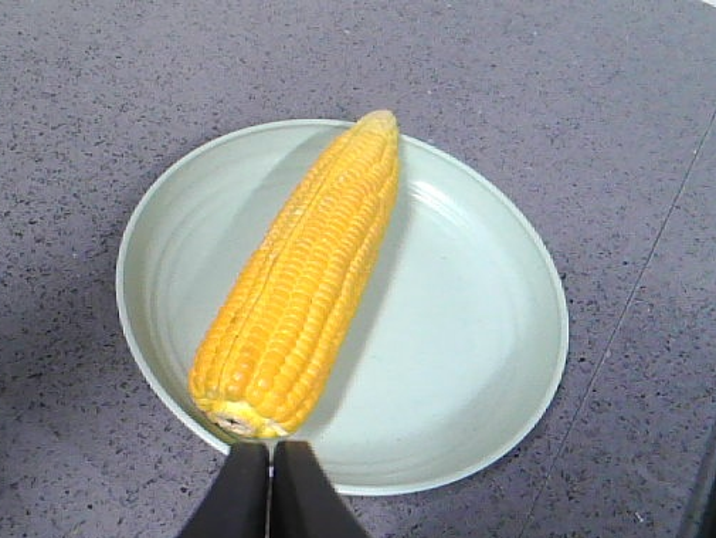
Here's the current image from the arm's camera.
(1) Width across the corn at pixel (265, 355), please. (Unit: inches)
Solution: 1.8 inches
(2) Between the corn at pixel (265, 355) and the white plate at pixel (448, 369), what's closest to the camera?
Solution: The corn
